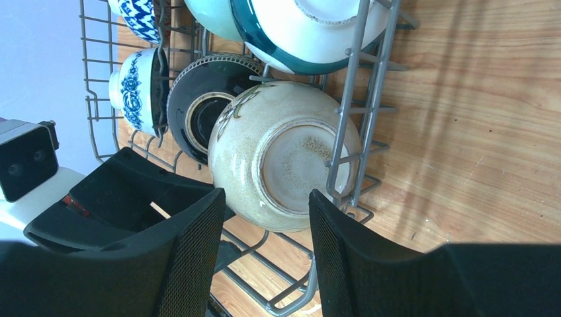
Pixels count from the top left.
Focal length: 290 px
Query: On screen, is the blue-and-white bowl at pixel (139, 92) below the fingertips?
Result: No
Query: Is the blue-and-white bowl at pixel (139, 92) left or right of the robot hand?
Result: Left
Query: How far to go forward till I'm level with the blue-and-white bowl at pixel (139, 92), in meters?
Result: 0.183 metres
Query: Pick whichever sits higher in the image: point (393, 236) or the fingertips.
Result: The fingertips
